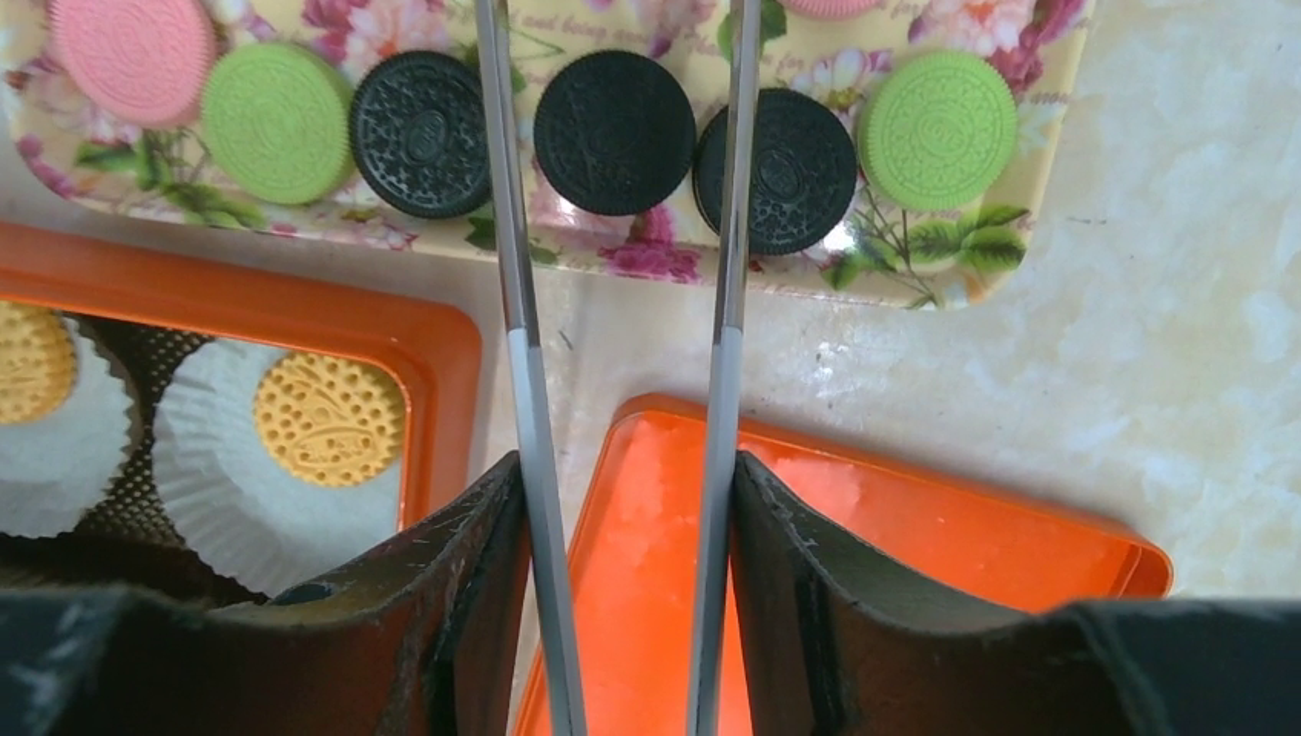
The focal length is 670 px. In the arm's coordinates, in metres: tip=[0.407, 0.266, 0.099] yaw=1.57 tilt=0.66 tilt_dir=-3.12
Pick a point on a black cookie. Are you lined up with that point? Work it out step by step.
Black cookie: pixel (614, 112)
Where the gripper would land if it went straight down: (641, 386)
Offset right in the image ≈ -0.007 m
Offset up in the image ≈ 0.083 m
Image right, in the arm's axes = (cos(yaw), sin(yaw)) = (cos(1.57), sin(1.57)) = (0.001, 1.000)
Image up, in the arm's axes = (-sin(yaw), cos(yaw)) = (-1.000, 0.001)
Move = offset right × image right + offset up × image up = -0.007 × (0.001, 1.000) + 0.083 × (-1.000, 0.001) = (-0.083, -0.007) m
Goal = tip + move = (0.407, 0.266) + (-0.083, -0.007) = (0.324, 0.259) m
Distance to move = √((-0.083)² + (-0.007)²) = 0.083 m
Lined up (within 0.02 m)? 0.083 ≥ 0.02, so no
